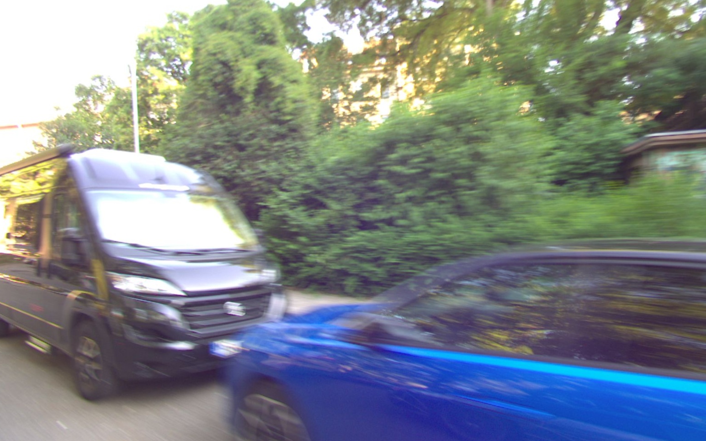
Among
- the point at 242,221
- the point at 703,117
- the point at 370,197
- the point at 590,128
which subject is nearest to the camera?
the point at 242,221

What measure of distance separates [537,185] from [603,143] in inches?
239

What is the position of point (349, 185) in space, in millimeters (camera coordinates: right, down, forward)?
(-78, -766, 10312)

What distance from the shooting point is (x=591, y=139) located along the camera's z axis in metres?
12.0

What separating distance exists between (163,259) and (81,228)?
90cm

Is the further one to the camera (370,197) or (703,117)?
(703,117)

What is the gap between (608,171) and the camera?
11.5 m

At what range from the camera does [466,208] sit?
869 centimetres

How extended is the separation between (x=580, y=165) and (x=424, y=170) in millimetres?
5250

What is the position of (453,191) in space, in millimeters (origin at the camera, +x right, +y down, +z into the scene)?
(2005, -558, 9031)

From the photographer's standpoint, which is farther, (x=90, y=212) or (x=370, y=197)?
(x=370, y=197)

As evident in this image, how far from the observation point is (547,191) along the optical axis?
25.6 ft

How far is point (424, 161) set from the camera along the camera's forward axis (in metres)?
9.37

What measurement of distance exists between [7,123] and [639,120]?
66.7 m

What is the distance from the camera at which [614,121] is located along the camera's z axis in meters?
12.2

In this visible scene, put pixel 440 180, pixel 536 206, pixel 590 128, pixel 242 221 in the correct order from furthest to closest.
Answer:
1. pixel 590 128
2. pixel 440 180
3. pixel 536 206
4. pixel 242 221

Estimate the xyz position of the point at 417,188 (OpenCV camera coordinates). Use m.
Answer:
(1.32, -0.62, 9.21)

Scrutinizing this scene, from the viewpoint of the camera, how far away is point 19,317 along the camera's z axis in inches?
234

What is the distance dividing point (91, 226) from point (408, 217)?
597 centimetres

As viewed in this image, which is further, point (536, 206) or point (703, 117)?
point (703, 117)

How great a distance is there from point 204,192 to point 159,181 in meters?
0.52

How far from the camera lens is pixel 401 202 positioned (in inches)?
365

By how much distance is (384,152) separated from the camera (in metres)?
9.63
